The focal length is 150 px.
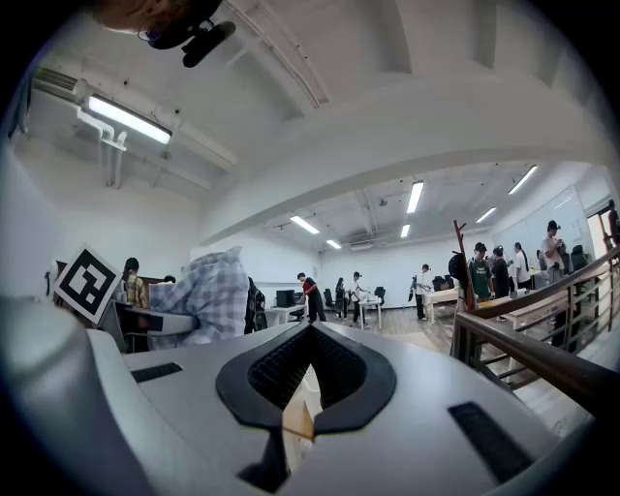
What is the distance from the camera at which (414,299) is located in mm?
5040

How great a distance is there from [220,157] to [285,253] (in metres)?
3.52

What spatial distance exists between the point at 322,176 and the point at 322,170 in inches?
2.99

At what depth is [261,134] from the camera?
1.75 m

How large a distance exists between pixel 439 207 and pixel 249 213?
6037mm

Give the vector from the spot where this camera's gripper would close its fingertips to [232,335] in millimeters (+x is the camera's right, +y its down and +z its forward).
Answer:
(-99, 62, 59)

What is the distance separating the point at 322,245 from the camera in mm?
6596

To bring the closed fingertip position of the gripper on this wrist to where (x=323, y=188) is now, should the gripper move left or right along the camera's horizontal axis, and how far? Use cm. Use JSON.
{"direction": "right", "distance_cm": 10.6}

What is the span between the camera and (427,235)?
5.01 metres

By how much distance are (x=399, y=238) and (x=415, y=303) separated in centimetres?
274.7

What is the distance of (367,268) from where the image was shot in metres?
6.12

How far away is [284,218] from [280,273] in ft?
5.83

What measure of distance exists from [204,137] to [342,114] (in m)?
1.89

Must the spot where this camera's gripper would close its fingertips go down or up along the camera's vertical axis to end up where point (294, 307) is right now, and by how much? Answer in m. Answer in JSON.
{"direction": "down", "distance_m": 1.511}

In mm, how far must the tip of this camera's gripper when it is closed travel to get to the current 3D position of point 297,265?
5414

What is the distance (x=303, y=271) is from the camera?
574.4 centimetres

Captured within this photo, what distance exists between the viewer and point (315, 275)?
6481 mm

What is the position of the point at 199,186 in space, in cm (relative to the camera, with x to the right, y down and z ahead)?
(-216.7, -121.8, 226.9)

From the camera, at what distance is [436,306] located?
4.34 meters

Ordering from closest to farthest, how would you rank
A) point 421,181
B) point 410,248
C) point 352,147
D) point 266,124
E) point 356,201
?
1. point 352,147
2. point 266,124
3. point 421,181
4. point 356,201
5. point 410,248

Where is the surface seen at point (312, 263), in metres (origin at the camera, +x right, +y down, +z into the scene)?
(0.026, 0.591, 6.436)

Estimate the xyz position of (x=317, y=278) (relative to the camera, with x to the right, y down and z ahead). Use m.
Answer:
(0.248, 1.317, 6.579)

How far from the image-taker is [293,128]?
1.52 meters

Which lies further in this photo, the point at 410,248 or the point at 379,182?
the point at 410,248

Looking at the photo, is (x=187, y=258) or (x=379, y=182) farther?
(x=187, y=258)

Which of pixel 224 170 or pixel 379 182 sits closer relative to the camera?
pixel 379 182

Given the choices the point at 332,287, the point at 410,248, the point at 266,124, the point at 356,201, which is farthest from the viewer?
the point at 332,287
